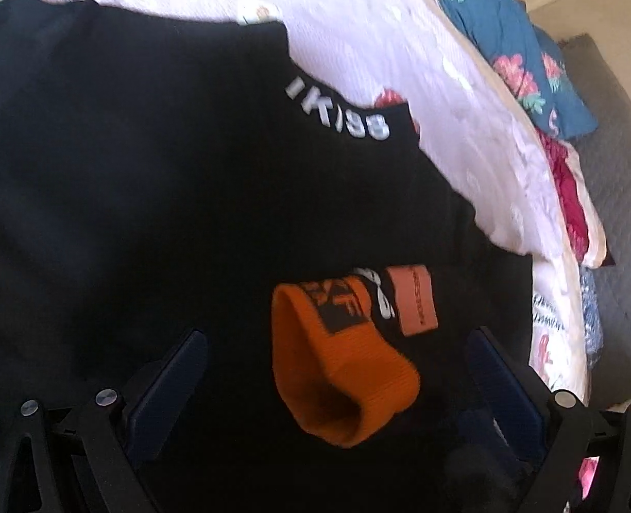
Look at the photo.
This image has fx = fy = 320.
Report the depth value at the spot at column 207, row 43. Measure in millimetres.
142mm
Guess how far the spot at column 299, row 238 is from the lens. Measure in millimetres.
158mm
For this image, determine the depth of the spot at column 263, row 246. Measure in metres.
0.146m
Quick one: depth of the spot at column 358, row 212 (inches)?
7.4in
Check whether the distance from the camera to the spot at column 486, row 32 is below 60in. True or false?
true
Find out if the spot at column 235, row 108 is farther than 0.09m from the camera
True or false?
true
